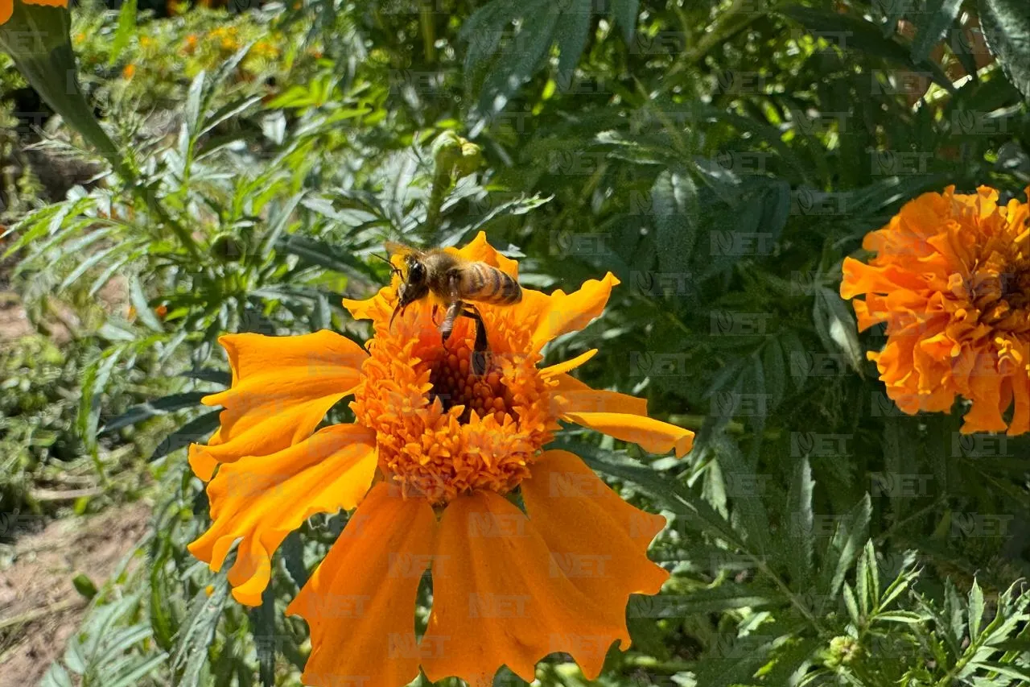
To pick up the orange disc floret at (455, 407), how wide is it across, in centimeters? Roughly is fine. ~2 cm
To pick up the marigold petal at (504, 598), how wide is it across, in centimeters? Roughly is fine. ~2 cm
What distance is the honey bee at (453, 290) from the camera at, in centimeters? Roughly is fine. ~12 cm
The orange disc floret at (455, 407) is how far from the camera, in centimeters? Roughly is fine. ~12 cm
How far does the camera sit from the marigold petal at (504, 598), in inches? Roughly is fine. ~5 in
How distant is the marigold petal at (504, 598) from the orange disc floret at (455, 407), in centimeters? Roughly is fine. ~2 cm
